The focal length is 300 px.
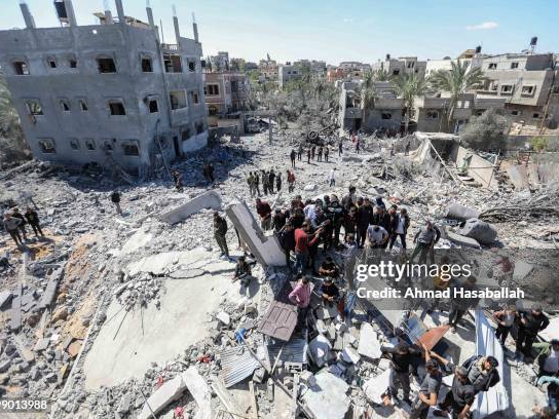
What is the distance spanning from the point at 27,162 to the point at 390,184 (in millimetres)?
23651

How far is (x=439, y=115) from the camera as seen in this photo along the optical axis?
27.8 meters

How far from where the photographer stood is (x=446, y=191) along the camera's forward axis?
44.1ft

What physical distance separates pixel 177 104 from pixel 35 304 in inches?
703

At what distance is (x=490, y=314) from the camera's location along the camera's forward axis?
234 inches

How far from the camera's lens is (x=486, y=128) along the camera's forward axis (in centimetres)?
2224

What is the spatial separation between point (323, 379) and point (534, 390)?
3.31 meters

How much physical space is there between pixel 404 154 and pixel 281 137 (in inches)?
594

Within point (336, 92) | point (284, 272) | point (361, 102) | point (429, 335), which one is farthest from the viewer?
point (336, 92)

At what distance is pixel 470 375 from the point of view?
3924 millimetres

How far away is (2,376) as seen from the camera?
801 centimetres

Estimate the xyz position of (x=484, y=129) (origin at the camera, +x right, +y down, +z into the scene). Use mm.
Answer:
(15325, -5940, 22291)

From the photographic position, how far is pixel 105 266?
10381mm

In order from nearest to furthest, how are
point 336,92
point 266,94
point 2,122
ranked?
point 2,122, point 336,92, point 266,94

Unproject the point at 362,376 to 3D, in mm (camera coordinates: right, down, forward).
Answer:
(1415, 2841, 5141)

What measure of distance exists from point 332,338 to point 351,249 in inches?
90.9

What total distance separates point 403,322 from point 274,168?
53.7 ft

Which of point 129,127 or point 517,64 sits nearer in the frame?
point 129,127

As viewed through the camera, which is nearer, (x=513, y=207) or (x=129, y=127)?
(x=513, y=207)

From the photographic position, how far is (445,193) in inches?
522

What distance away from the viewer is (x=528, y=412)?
4.37 metres

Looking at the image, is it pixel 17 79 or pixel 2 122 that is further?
pixel 2 122

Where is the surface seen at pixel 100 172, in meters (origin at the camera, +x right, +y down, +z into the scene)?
(-11.67, -2.45, 20.22)
